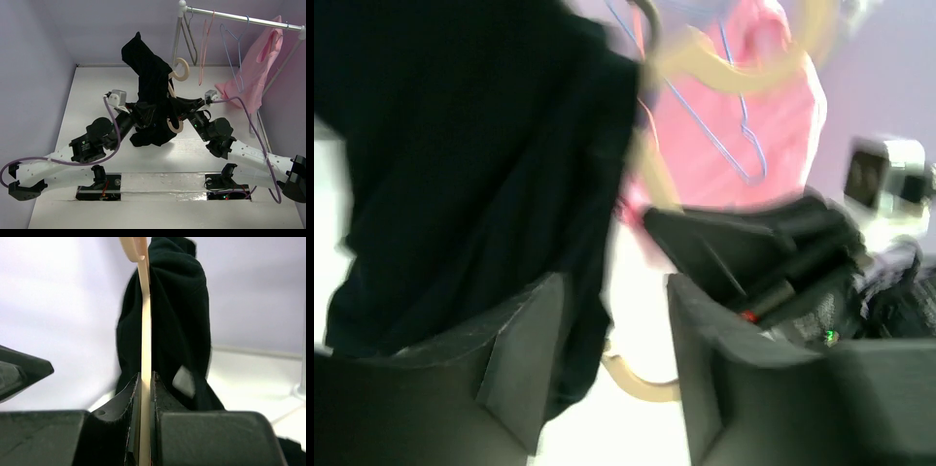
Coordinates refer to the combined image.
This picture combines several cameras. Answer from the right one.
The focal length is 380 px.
[request] Looking down from my wrist, is the shirt at (460,146) off to my left? Write 1 for yes and 0 for no.
[reply] 1
[request] From the tips of the fingers, how far forward along the approach axis is the shirt at (460,146)?
[reply] 72 mm.
